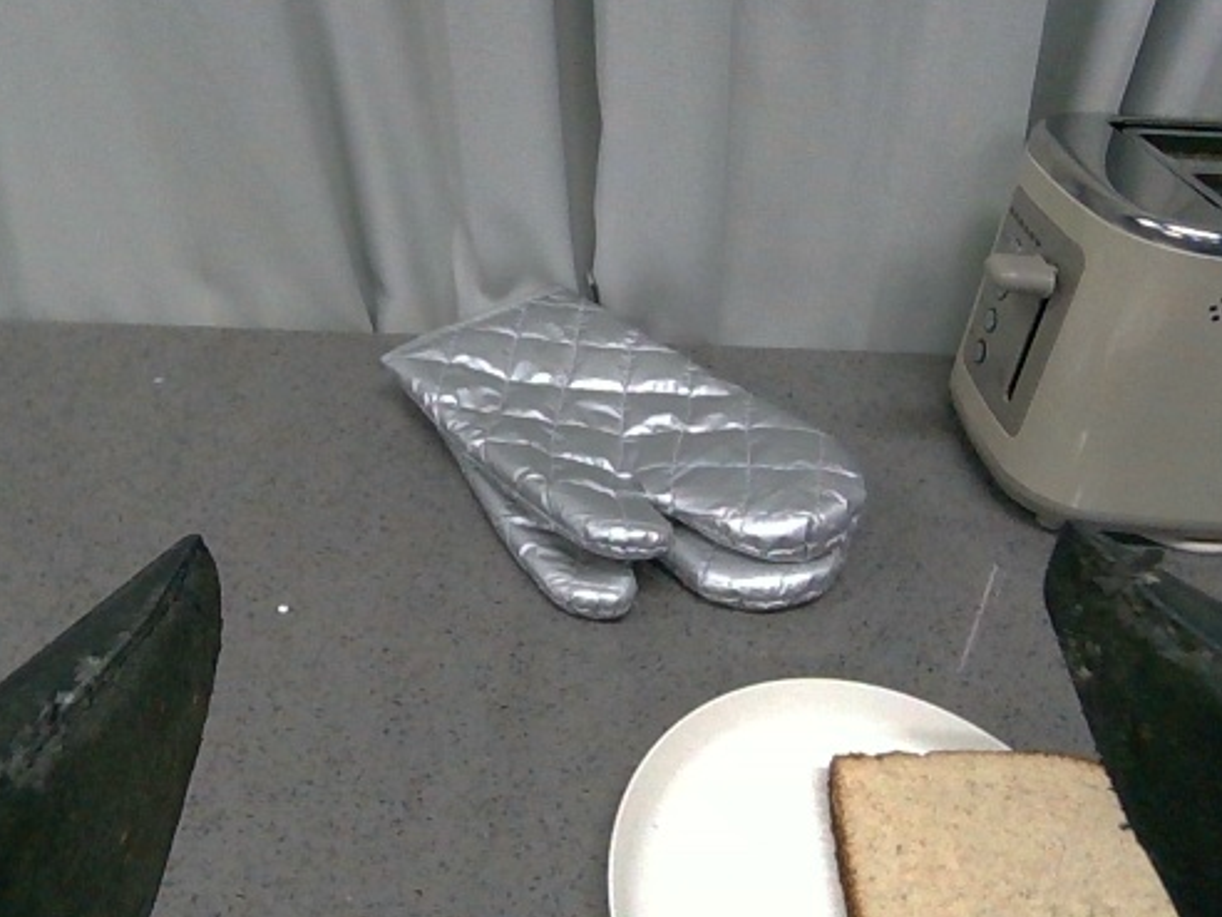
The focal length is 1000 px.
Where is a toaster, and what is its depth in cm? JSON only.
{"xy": [1138, 361], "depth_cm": 46.2}
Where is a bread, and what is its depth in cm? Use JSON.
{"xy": [972, 853], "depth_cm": 36.0}
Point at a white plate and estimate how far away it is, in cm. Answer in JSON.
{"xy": [724, 873], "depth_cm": 36.8}
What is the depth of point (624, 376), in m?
0.593
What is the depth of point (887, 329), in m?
0.677
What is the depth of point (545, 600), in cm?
48.5
